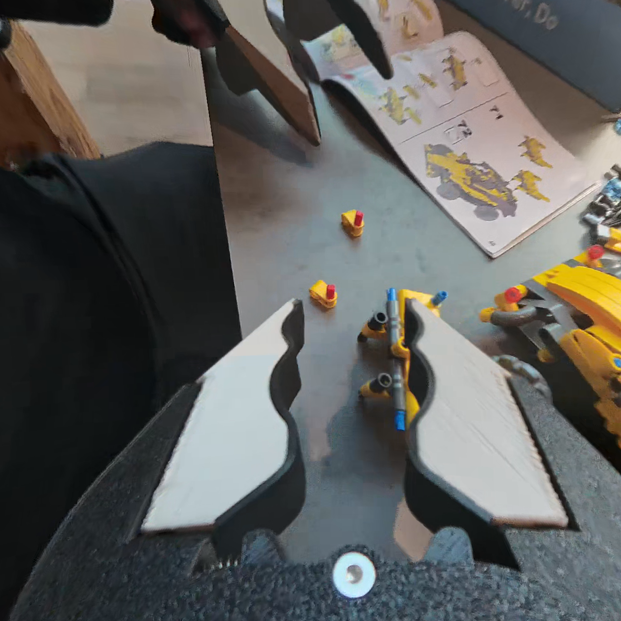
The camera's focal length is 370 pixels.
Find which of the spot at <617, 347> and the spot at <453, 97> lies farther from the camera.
spot at <453, 97>
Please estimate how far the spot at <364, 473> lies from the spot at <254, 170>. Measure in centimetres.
19.0
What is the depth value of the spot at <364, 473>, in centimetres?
16.2
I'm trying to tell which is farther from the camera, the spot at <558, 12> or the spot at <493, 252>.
spot at <558, 12>
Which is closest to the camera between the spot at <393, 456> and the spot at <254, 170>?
spot at <393, 456>
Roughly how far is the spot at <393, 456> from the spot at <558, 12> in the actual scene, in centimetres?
36.1
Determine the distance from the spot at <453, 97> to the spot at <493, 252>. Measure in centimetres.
12.9
